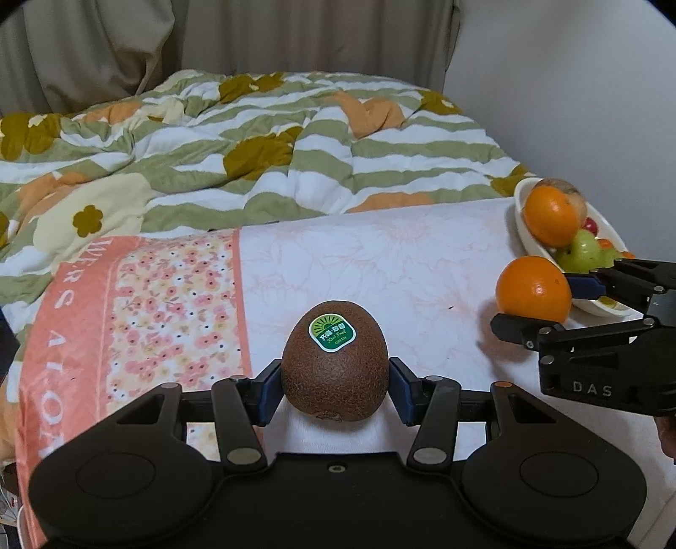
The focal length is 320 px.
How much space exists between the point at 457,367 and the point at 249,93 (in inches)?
39.03

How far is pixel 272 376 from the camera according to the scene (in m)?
0.130

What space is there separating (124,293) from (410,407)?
225 millimetres

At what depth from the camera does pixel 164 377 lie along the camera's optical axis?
0.595 feet

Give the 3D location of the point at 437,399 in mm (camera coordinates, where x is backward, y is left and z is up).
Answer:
(-92, -31, -33)

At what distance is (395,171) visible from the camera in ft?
2.150

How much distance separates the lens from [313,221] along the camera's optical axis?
286mm

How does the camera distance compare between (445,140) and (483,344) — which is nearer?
(483,344)

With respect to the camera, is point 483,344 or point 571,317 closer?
point 483,344

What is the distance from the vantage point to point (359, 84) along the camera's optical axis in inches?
36.67

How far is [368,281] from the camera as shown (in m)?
0.242

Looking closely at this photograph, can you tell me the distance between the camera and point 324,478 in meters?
0.057

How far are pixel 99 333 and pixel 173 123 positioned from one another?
2.493 ft

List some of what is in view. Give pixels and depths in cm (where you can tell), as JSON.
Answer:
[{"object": "cloth-covered table", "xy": [380, 262], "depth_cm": 25.4}, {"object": "brown kiwi", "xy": [335, 376], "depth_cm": 12.9}, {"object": "pink flowered band", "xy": [140, 304]}]

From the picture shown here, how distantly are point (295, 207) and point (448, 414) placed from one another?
0.461m

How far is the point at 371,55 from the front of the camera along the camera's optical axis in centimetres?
107.6

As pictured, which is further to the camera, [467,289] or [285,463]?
[467,289]

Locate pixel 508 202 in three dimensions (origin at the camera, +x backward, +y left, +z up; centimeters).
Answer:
(-33.9, -21.2, 11.5)
